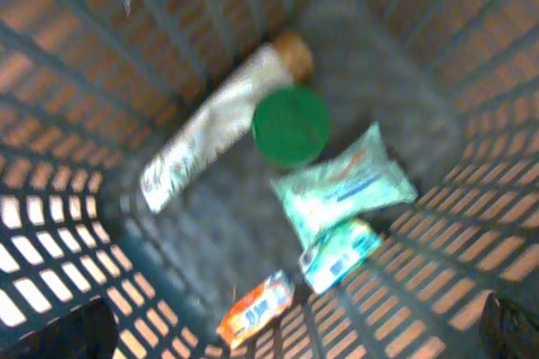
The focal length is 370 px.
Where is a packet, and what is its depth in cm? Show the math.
Location: (266, 302)
Edges: (221, 337), (291, 282)
Apparent size = √((291 - 221)² + (337 - 282)²) = 89 px
True size ≈ 8.1 cm
Depth = focal length × true size / apparent size = 370 × 8.1 / 89 = 33.7 cm
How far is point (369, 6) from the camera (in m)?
0.38
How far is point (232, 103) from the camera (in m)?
0.36
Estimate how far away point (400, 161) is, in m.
0.39
